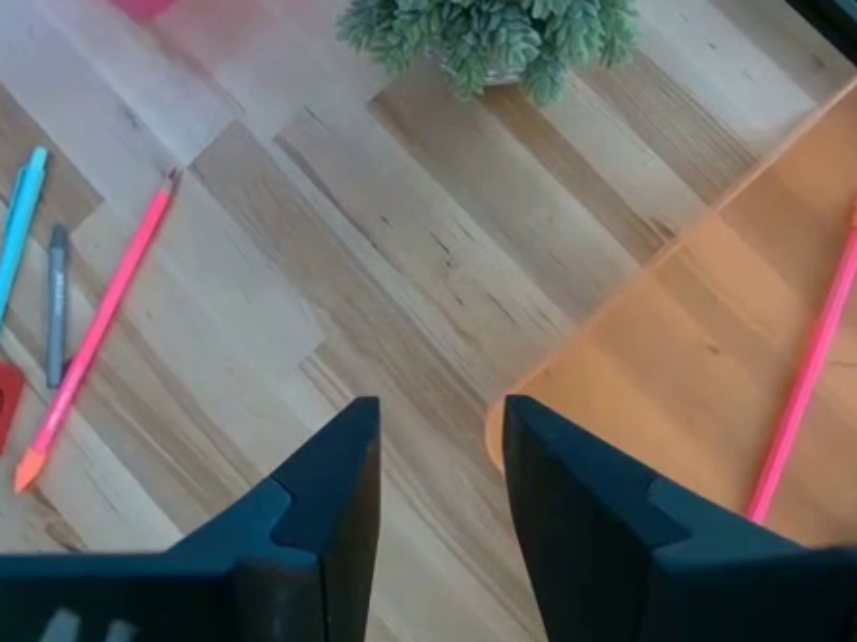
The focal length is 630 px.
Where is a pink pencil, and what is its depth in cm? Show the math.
Position in the image: (35, 455)
Edge pixels: (17, 491), (177, 173)
Span in the image = √((177 - 17)² + (491 - 173)²) = 356 px
Real span ≈ 19.1 cm
Depth = focal length × real span / span in the image = 630 × 19.1 / 356 = 33.8 cm
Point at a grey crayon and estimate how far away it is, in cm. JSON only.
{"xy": [57, 314], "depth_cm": 33.6}
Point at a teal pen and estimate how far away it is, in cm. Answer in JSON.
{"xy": [31, 176], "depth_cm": 33.7}
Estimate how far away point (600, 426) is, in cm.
31.1
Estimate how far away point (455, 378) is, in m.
0.319
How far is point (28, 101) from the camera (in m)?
0.345
